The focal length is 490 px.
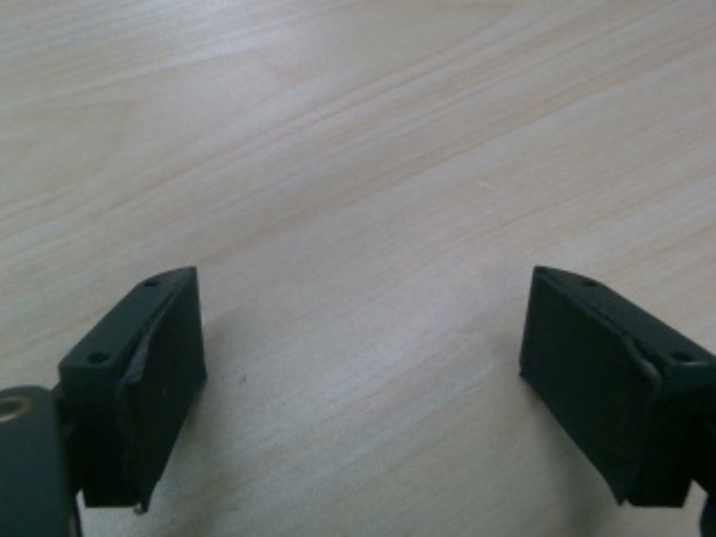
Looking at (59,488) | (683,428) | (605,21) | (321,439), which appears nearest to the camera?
(59,488)

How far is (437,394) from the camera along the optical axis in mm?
107

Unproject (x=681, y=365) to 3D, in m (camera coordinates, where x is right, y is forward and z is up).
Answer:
(0.041, 0.065, -0.012)

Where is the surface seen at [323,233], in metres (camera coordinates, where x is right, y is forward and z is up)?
(-0.009, 0.125, 0.009)

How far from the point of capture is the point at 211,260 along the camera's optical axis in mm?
119

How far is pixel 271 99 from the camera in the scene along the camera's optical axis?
0.147 m

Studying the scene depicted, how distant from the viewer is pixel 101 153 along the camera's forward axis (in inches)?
5.22

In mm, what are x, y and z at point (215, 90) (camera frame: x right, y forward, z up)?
(-45, 148, 56)

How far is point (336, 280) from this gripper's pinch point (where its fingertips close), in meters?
0.008

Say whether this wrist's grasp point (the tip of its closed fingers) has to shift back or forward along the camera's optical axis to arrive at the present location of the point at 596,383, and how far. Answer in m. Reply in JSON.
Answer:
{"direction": "back", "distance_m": 0.037}

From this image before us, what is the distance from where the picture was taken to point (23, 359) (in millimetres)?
103

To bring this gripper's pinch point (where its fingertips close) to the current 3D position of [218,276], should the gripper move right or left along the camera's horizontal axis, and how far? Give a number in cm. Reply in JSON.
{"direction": "left", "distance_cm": 3.4}

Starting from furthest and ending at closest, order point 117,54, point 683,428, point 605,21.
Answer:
point 605,21, point 117,54, point 683,428

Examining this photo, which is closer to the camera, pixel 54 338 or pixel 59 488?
pixel 59 488

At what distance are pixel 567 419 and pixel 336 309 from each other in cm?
5.3

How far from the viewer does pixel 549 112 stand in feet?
0.503

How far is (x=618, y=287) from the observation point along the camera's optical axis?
4.91 inches

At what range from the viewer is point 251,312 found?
0.113 metres

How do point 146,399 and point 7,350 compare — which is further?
point 7,350

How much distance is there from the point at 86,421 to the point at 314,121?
107 millimetres

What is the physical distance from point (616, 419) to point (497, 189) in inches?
3.03

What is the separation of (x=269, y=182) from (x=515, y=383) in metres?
0.080

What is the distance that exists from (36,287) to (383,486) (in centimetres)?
9.3

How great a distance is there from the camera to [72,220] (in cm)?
12.1

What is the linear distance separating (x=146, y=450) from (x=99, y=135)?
10.5 centimetres

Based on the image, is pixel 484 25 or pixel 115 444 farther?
pixel 484 25

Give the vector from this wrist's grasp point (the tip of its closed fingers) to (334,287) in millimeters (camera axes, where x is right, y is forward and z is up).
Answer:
(-5, 4, 3)
